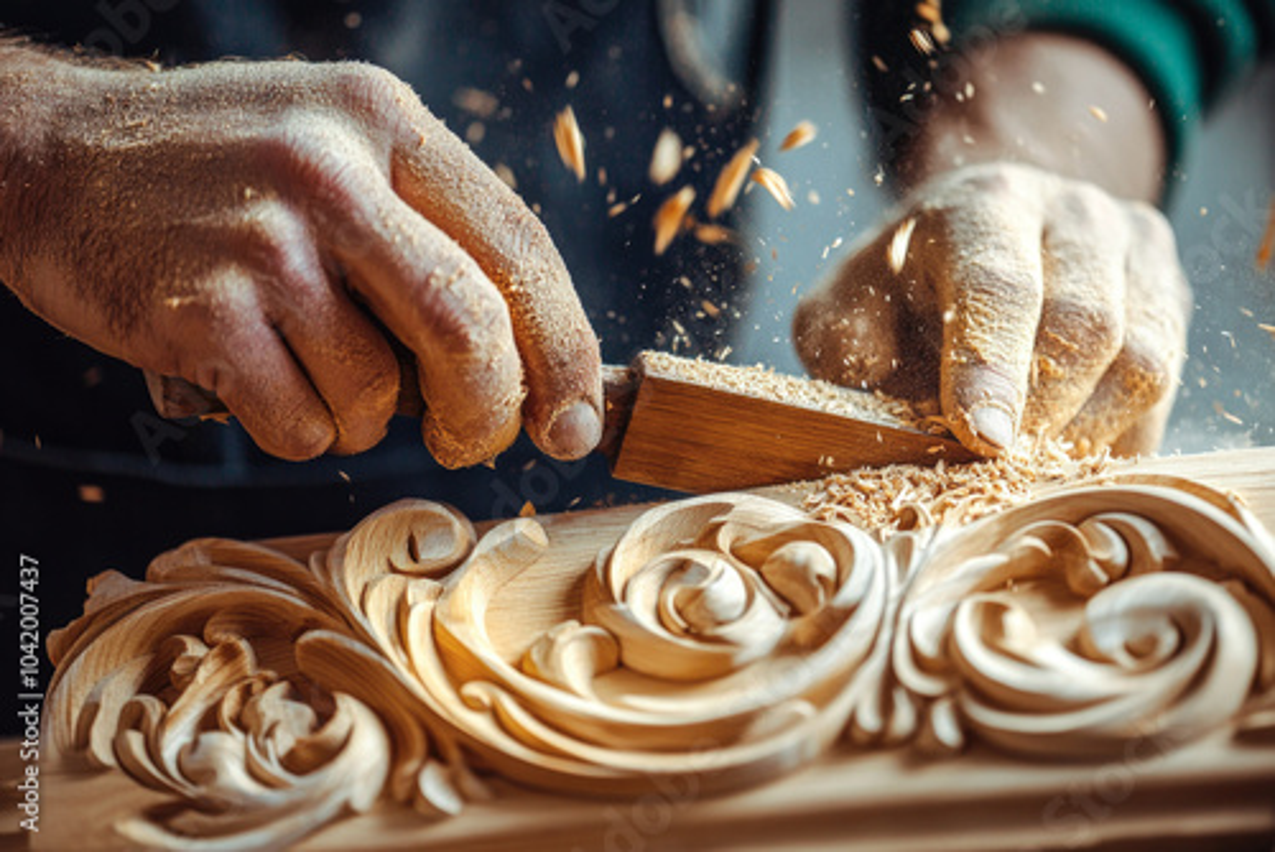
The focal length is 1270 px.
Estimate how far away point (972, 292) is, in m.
0.35
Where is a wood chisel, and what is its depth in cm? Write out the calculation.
Location: (697, 429)
Opposite edges: (154, 391), (965, 452)
Apparent size = √((965 - 154)² + (452 - 391)²) = 813 px
Actual size ≈ 21.0 cm
Distance = focal length · actual size / apparent size = 1270 · 21.0 / 813 = 32.8 cm
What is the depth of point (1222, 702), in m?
0.24
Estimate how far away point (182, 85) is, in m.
0.32
